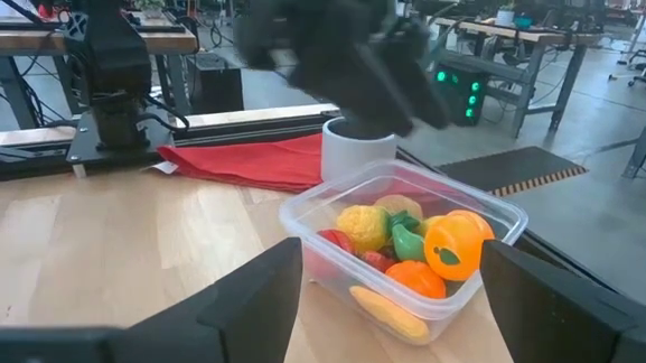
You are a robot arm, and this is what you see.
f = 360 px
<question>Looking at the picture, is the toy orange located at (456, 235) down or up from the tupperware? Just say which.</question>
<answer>up</answer>
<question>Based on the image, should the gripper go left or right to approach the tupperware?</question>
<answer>right</answer>
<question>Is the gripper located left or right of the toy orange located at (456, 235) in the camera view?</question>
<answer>left</answer>
